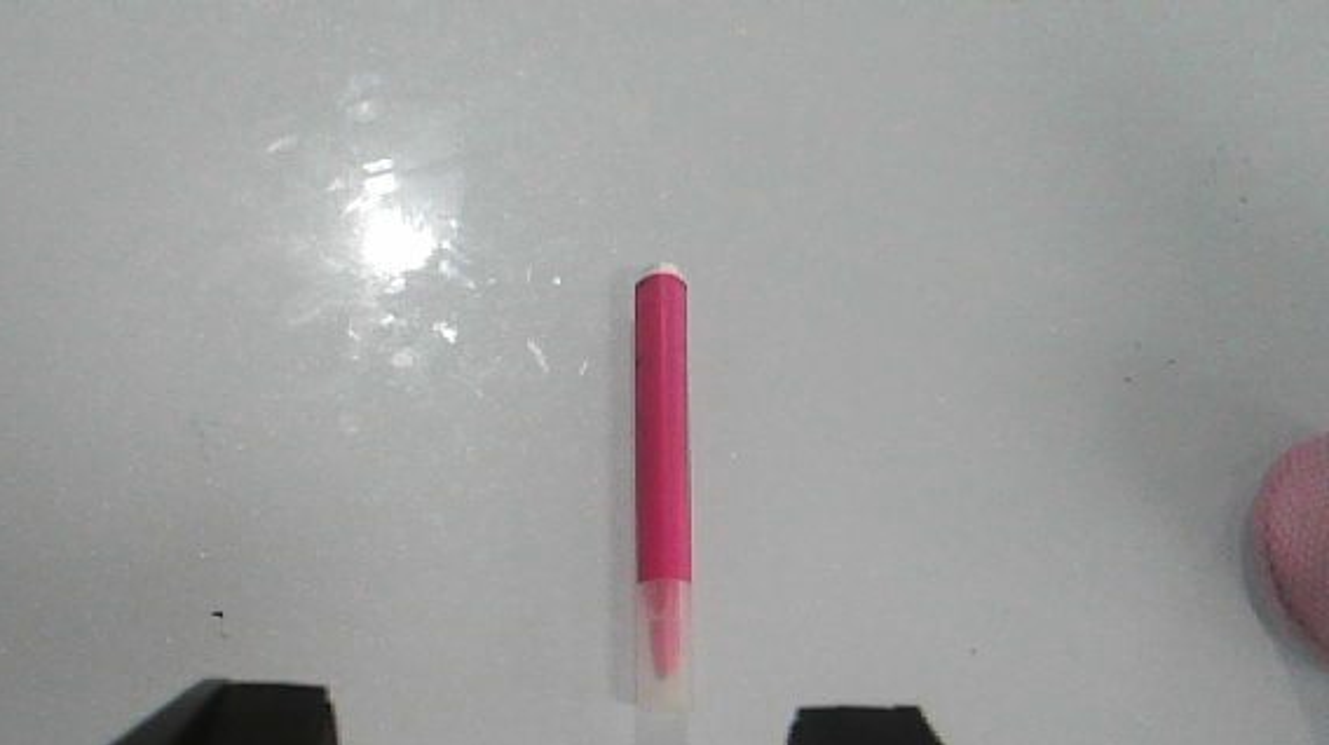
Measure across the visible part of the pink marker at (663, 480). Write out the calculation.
Physical size ≈ 12.8 cm
Opposite edges: (663, 265), (663, 708)
Apparent size = 708 - 265 = 443 px
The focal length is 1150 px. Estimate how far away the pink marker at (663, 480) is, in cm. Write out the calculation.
Depth = focal length · physical size / apparent size = 1150 · 12.8 / 443 = 33.2 cm
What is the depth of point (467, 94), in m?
0.36
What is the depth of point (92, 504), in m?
0.31
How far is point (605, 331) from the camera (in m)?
0.35
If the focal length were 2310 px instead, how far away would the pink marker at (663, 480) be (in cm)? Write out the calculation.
Depth = focal length · physical size / apparent size = 2310 · 12.8 / 443 = 66.7 cm
